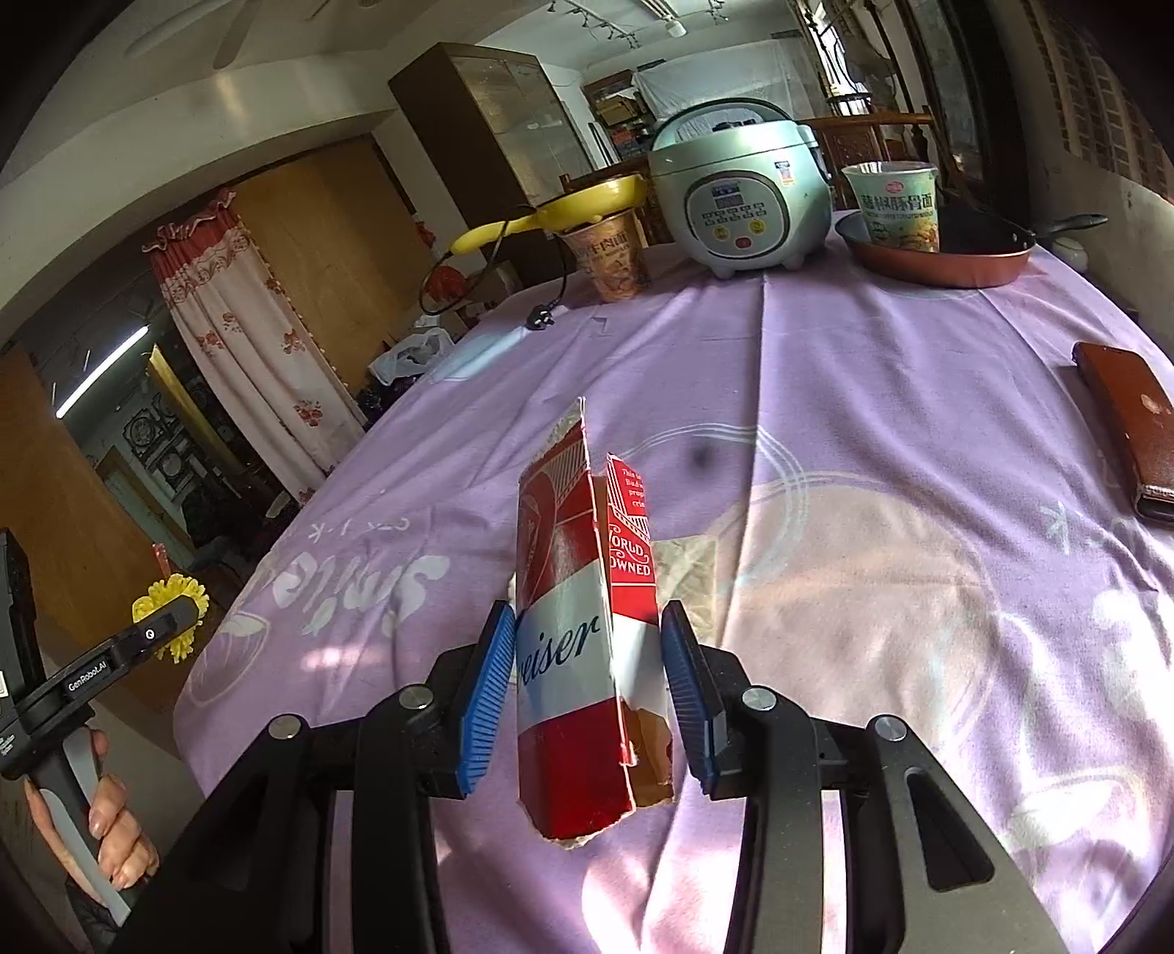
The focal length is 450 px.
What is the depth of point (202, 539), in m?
2.93
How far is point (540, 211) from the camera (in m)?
0.51
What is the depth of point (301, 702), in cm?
25.0
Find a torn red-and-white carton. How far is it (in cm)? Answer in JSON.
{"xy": [581, 623], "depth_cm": 10.3}
